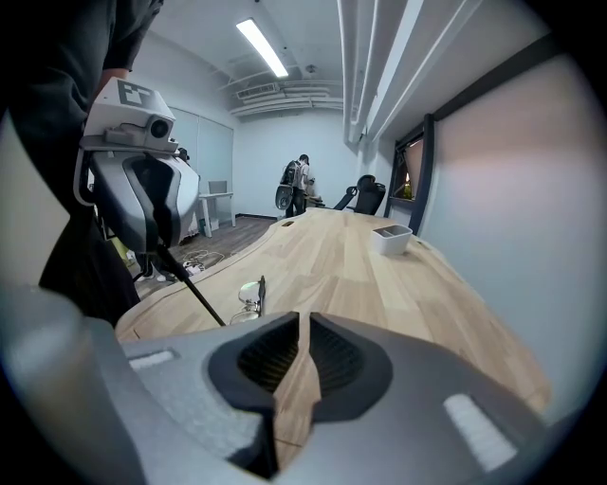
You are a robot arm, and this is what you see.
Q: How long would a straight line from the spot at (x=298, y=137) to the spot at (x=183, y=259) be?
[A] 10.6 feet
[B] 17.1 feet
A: [A]
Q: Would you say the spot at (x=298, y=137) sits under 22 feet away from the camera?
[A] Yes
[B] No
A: [A]
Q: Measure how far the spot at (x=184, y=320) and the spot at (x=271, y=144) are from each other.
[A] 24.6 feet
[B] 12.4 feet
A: [B]
